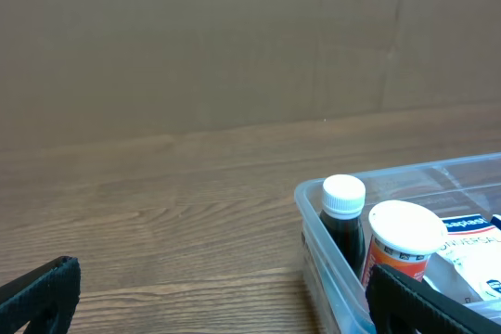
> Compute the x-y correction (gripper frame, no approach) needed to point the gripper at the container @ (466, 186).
22 centimetres to the right, 6 centimetres down.
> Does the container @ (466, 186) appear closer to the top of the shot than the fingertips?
Yes.
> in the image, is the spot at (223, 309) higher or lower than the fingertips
Lower.
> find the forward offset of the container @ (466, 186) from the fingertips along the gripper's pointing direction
About 17 centimetres.
